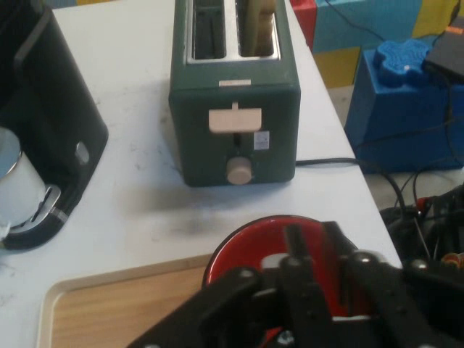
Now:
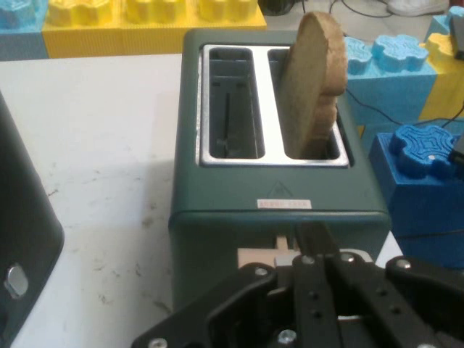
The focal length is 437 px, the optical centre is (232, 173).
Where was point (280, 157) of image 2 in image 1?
[235, 57]
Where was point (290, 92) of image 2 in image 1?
[249, 15]
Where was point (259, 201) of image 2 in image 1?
[220, 82]
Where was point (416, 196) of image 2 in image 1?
[395, 102]
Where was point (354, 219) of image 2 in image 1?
[276, 89]
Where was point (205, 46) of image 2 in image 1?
out of view
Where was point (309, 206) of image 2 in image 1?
[250, 83]
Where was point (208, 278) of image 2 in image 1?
[197, 134]
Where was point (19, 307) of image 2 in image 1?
[85, 170]
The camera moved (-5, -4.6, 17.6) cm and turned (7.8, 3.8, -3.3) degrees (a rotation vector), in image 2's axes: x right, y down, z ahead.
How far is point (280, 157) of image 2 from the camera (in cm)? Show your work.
In image 1: (235, 57)
Lens distortion: small
Corrected for the turn = (235, 57) rotated by (-7.8, -3.8, 3.3) degrees = (211, 118)
Parallax in x = 211 - 280 = -69 px
Pixels from centre = 211 - 232 = -21 px
Depth = (focal length * move right - pixels from centre * move ahead) / parallax = (437 * (-5) - (-21) * 17.6) / (-69) = (-2185 - (-369.6)) / (-69) = -1815.4 / (-69) = 26.3 cm
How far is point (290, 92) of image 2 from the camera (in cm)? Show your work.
In image 1: (249, 15)
Lens distortion: small
Corrected for the turn = (249, 15) rotated by (-7.8, -3.8, 3.3) degrees = (227, 80)
Parallax in x = 227 - 290 = -63 px
Pixels from centre = 227 - 232 = -5 px
Depth = (focal length * move right - pixels from centre * move ahead) / parallax = (437 * (-5) - (-5) * 17.6) / (-63) = (-2185 - (-88)) / (-63) = -2097 / (-63) = 33.3 cm
